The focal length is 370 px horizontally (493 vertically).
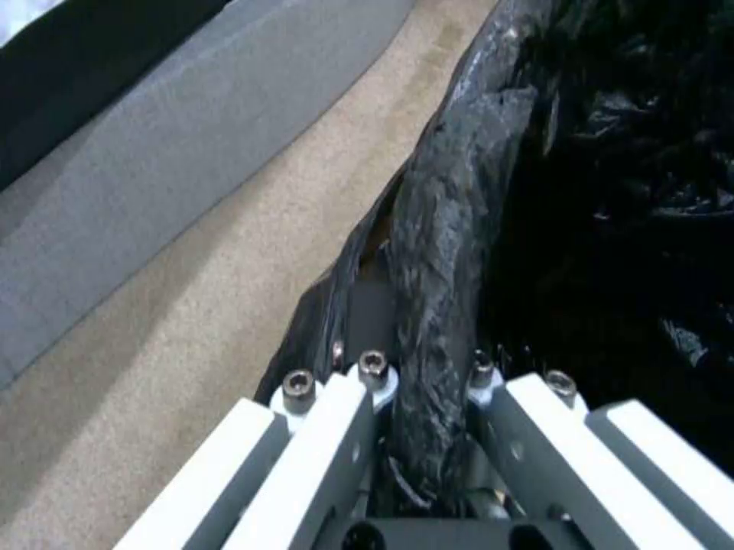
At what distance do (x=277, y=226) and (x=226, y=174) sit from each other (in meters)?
0.094

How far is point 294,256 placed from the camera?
0.535 meters

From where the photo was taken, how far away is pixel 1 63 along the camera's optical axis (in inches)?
10.55

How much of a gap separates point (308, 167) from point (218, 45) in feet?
0.650

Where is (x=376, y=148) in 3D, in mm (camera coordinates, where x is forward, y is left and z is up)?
(642, -15, 162)

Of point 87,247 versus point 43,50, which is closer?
point 43,50

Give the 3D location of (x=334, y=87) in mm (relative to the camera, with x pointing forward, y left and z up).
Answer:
(661, 59, 249)

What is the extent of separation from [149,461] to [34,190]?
0.233m

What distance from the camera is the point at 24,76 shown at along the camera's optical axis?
0.288 metres

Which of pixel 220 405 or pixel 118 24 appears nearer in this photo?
pixel 118 24

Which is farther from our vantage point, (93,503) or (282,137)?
(282,137)

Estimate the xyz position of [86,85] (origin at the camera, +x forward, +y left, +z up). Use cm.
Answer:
(34.3, 26.2, 13.2)

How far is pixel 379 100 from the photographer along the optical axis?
2.291 feet

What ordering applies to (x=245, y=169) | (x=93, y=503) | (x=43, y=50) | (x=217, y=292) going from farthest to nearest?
(x=245, y=169) → (x=217, y=292) → (x=93, y=503) → (x=43, y=50)

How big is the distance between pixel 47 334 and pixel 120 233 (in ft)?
0.390

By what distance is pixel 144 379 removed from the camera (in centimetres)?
44.3

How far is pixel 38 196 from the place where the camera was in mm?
355

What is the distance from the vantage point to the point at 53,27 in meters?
0.290

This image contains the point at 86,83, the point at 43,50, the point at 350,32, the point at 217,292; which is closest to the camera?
the point at 43,50

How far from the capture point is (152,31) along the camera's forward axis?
1.259 feet

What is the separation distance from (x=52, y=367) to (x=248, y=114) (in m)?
0.341

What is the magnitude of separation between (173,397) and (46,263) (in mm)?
169

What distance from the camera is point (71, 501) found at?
38.3 cm
